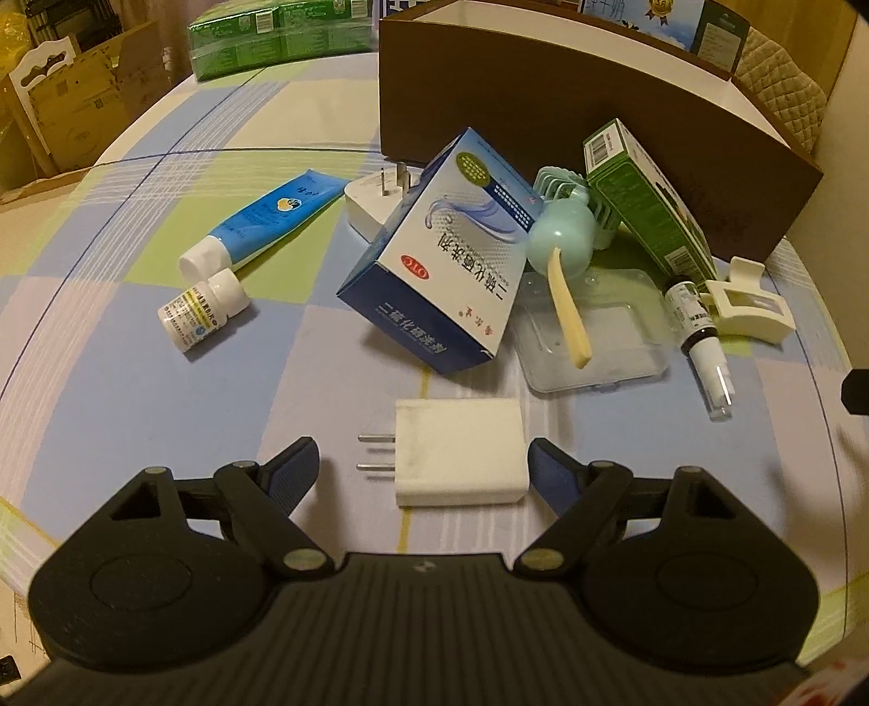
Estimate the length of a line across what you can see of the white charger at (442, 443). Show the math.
True size ≈ 4.4 cm
Edges: (442, 399), (444, 507)
Apparent size = √((444 − 442)² + (507 − 399)²) = 108 px
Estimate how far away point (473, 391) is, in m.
0.193
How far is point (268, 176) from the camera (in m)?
0.291
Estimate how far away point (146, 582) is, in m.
0.045
